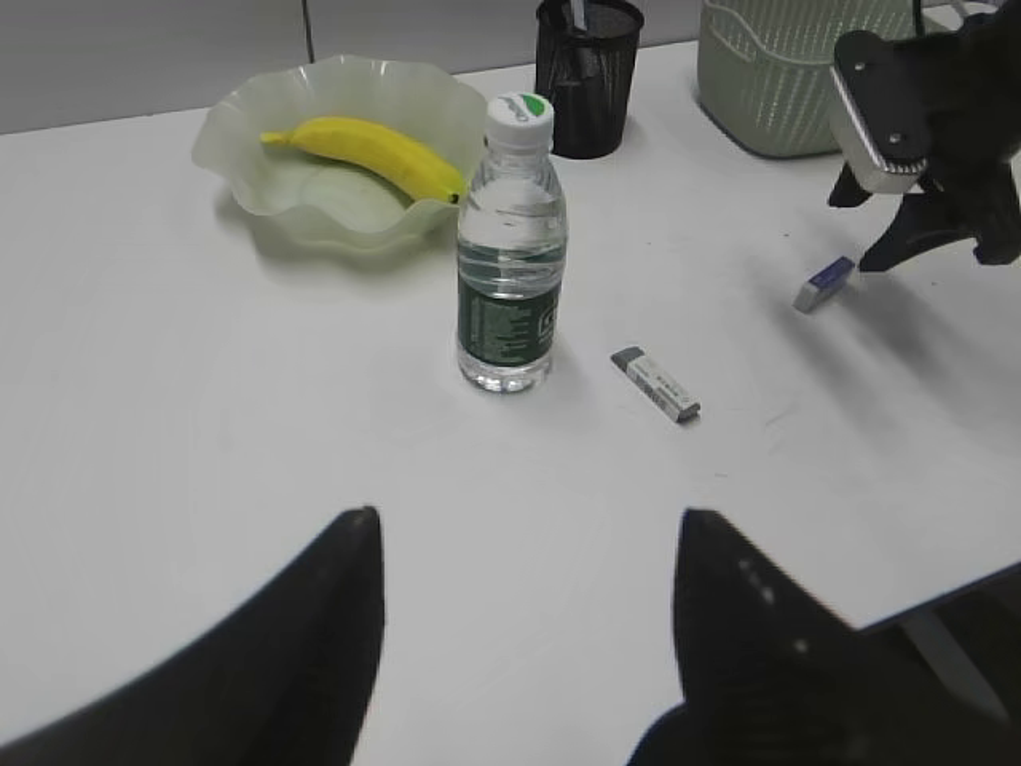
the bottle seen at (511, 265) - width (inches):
2.2
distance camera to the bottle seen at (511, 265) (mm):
398
